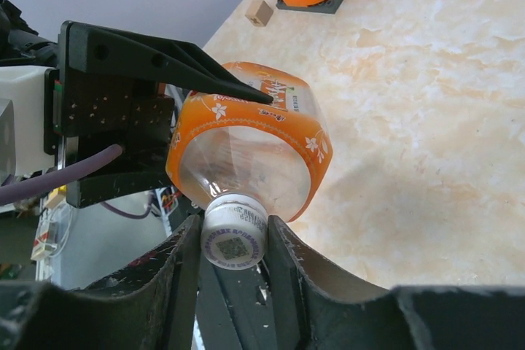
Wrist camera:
When handing tools across in bottom-to-top image order, which of the white cap at (x=233, y=236) or the squat orange tea bottle at (x=251, y=152) passes over last?
The squat orange tea bottle.

With y measured upward from the image's bottom edge, which of the squat orange tea bottle at (x=251, y=152) or the white cap at (x=233, y=236) comes first when sorting by y descending?
The squat orange tea bottle.

